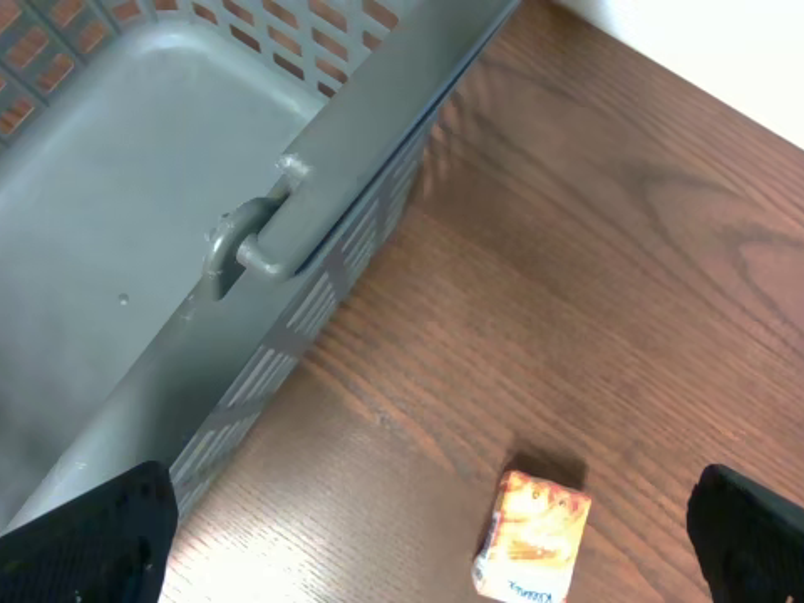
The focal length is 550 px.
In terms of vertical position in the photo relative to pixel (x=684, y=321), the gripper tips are further down.
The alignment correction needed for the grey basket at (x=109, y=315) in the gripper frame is 21.2 centimeters left and 9.3 centimeters down.
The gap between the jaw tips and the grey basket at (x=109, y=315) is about 33.9 centimeters.
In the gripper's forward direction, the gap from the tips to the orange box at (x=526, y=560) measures 15.1 centimeters.
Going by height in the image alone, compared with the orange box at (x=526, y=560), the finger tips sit higher.
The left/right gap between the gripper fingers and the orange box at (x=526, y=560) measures 5.8 centimeters right.
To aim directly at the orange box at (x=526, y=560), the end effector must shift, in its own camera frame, down.
